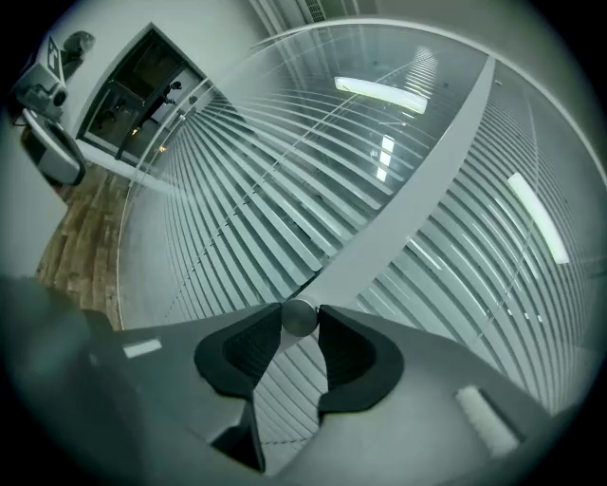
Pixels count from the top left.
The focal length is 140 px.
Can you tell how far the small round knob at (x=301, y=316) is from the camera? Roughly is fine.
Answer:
That's 0.10 meters.
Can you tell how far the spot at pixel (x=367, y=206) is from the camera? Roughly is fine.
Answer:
That's 0.15 meters.
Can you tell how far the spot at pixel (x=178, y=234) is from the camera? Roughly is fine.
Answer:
That's 0.26 meters.
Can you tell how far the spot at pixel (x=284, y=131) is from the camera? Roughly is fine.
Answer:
That's 0.21 meters.
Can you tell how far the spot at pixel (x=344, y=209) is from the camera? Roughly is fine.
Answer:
That's 0.15 meters.
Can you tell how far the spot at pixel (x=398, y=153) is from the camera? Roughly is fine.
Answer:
That's 0.14 meters.
